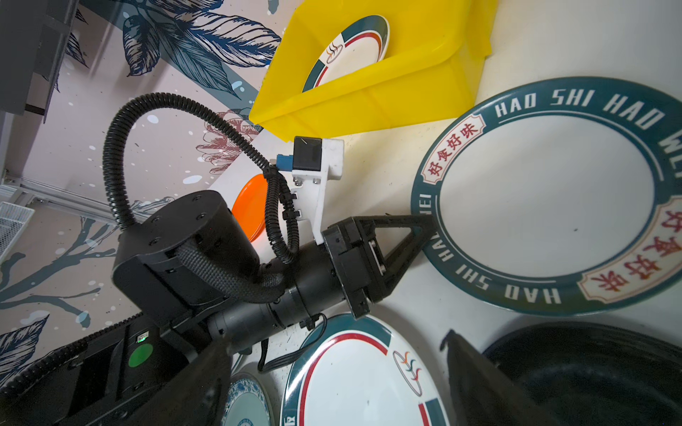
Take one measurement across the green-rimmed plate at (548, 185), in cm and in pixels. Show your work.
Physical span ≈ 18.0 cm
Opposite edges: (546, 80), (546, 314)
Span in the image = 314 - 80 = 234 px
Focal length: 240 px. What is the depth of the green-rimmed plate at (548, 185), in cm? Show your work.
Distance from the camera = focal length · physical span / span in the image = 240 · 18.0 / 234 = 18.5 cm
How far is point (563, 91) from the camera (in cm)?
19.9
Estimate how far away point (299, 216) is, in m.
0.218
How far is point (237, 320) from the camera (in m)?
0.180
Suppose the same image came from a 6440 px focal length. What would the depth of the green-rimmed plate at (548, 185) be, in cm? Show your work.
Distance from the camera = focal length · physical span / span in the image = 6440 · 18.0 / 234 = 495.4 cm
